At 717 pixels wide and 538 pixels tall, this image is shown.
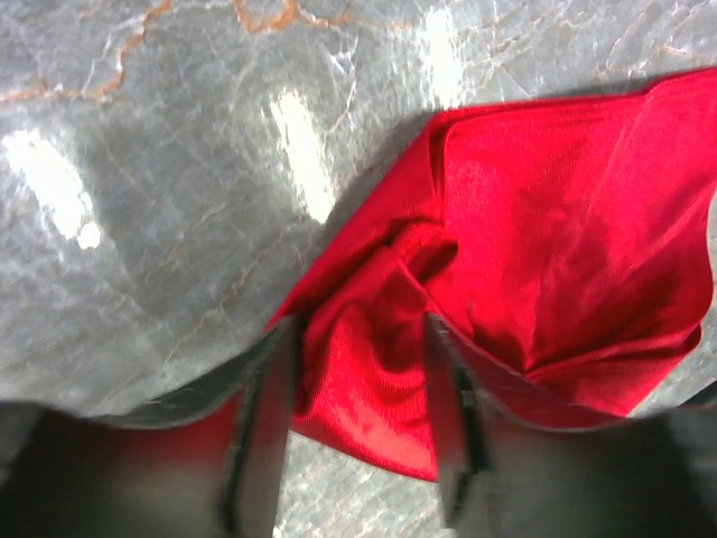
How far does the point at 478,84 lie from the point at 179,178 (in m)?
0.103

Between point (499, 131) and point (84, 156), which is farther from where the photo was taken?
point (499, 131)

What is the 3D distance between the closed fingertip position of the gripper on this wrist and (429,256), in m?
0.038

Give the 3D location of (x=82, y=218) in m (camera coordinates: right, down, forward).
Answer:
(-0.075, -0.014, 0.115)

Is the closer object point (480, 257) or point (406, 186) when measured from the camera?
point (406, 186)

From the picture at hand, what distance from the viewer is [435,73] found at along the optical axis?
0.142 meters

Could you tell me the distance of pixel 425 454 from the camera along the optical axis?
0.613 ft

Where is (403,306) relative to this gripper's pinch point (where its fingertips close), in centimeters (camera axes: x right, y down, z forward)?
(1.6, -0.5, 1.2)

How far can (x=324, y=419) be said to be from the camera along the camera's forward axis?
0.157 metres

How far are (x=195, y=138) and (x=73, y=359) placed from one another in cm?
7.4

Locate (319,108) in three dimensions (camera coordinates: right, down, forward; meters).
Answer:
(-0.013, -0.049, 0.131)

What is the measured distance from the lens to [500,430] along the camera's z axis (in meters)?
0.069

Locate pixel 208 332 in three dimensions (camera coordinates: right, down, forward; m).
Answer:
(-0.051, 0.020, 0.143)

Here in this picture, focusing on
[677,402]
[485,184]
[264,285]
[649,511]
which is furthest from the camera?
[677,402]

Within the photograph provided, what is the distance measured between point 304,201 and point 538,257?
11.0cm

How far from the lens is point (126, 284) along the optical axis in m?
0.126

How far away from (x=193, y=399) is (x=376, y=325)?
8.8 cm

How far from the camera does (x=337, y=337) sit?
0.150 metres

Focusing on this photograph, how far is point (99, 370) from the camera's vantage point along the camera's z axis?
13.2 cm

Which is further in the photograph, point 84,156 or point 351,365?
point 351,365

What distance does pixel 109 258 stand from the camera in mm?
122

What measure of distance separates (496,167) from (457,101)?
0.031 meters

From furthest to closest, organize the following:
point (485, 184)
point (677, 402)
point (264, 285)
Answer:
point (677, 402) > point (485, 184) > point (264, 285)

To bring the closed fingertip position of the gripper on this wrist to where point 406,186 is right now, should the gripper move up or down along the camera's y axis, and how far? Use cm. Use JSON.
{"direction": "up", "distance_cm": 4.7}

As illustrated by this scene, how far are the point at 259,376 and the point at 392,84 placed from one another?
9.7 cm

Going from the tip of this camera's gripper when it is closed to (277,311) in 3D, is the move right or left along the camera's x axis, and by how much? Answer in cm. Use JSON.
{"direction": "left", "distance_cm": 2.8}

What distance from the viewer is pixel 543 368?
0.221 metres
